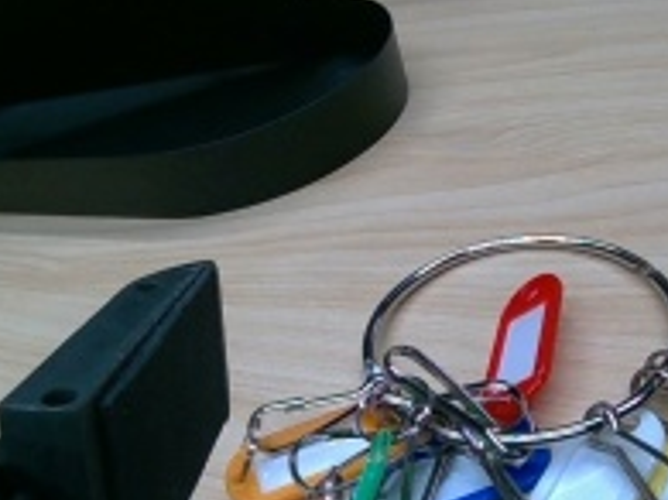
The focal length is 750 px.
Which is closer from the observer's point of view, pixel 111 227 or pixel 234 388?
pixel 234 388

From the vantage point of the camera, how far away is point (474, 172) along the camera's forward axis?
10.70 inches

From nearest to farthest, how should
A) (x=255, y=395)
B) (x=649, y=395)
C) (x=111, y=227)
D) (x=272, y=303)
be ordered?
(x=649, y=395), (x=255, y=395), (x=272, y=303), (x=111, y=227)

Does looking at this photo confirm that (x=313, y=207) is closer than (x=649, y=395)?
No

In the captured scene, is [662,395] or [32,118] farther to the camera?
[32,118]

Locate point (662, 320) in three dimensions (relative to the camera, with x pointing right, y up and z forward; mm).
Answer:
(86, -18, 186)

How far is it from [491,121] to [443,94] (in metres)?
0.041

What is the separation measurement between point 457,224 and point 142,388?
18.4cm

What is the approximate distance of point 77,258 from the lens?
0.307 m

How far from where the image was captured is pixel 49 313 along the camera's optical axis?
0.281 metres

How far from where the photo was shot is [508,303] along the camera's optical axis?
8.09 inches

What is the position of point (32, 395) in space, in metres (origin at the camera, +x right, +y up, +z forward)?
(-0.026, -0.013, 0.070)

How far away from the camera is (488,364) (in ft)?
0.631

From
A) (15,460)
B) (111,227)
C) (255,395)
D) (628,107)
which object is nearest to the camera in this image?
(15,460)

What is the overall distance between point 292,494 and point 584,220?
0.124m

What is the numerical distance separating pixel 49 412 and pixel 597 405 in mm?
123

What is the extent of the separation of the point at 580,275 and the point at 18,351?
7.41 inches

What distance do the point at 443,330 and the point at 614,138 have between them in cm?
10.9

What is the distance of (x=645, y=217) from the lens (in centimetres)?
22.2

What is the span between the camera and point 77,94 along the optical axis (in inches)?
17.03

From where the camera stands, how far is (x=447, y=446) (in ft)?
0.550

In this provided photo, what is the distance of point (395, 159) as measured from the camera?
29.7cm

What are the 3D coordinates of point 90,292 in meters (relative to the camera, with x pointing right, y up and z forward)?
(-0.087, -0.016, 0.284)
